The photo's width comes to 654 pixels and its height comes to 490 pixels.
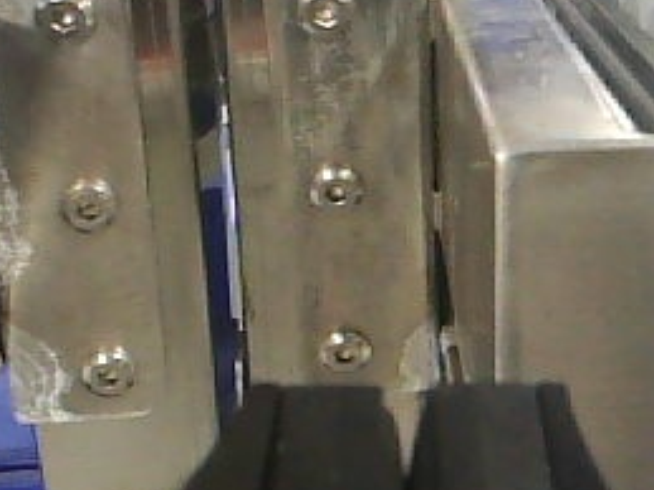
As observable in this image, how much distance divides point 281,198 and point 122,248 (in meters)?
0.042

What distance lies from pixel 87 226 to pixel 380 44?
8.6cm

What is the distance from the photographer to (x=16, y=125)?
0.300 m

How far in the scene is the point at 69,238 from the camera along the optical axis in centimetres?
31.5

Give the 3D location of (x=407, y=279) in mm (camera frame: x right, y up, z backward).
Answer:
(21, -9, -324)

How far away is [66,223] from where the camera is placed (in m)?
0.313

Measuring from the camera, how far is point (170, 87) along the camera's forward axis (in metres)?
0.301

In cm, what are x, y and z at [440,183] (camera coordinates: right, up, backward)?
(2.7, 1.5, -29.9)

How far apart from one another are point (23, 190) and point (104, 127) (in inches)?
0.99

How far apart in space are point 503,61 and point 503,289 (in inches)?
2.11

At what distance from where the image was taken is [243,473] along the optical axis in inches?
3.74

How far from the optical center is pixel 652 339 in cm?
18.9

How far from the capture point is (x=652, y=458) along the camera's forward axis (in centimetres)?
19.5

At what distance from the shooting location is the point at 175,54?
0.297 meters

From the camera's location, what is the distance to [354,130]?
30.6 cm

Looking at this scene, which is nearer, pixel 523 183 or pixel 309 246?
pixel 523 183

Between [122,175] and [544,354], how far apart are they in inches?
5.88

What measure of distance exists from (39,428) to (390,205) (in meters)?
0.113

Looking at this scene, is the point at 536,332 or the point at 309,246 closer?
the point at 536,332

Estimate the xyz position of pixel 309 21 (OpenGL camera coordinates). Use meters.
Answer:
(-0.004, 0.053, -0.291)
